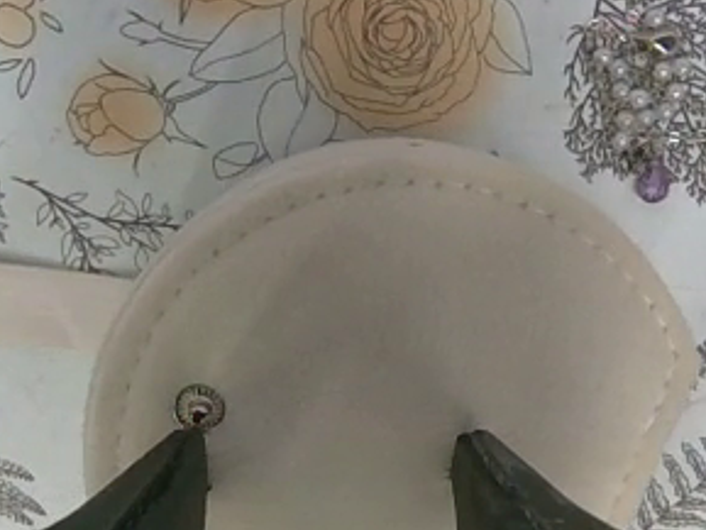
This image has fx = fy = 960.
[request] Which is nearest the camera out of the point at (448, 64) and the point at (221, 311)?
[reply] The point at (221, 311).
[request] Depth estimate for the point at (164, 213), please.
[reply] 19.4cm.
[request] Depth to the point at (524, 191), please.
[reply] 14.1cm.
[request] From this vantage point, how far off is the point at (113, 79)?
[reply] 19.1cm.
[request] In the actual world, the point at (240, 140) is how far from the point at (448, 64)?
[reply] 4.4cm.
